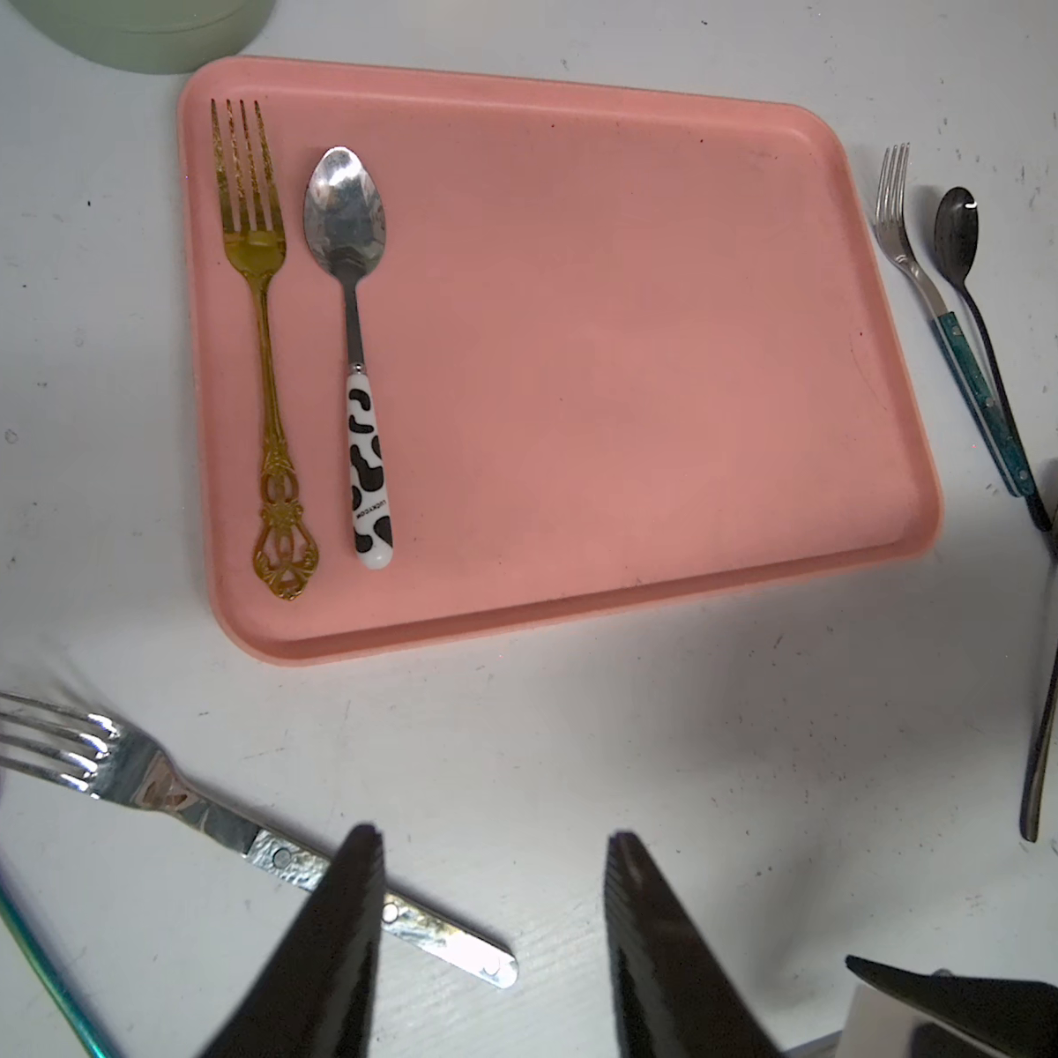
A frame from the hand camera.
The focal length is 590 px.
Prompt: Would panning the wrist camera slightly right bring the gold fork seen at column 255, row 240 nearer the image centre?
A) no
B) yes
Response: A)

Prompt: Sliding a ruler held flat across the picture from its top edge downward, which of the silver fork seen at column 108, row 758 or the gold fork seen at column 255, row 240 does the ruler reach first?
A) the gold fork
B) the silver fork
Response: A)

